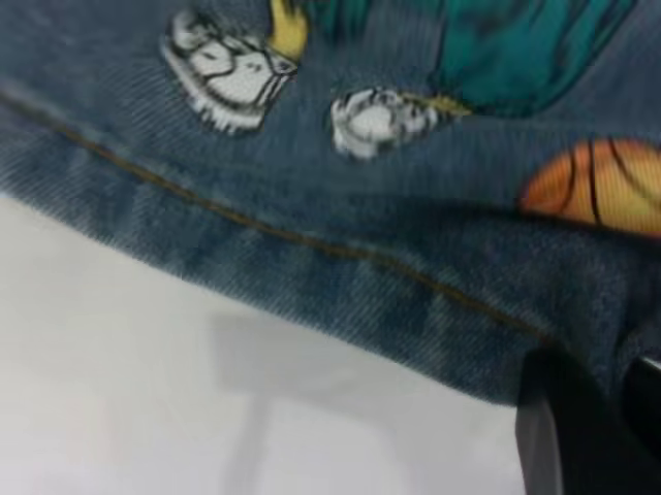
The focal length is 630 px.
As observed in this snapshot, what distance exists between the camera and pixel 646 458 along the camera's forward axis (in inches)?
3.56

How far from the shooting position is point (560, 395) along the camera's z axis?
107 mm

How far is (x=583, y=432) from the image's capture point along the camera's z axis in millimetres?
96

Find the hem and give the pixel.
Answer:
(310,268)

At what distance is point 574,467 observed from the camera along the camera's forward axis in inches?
3.42
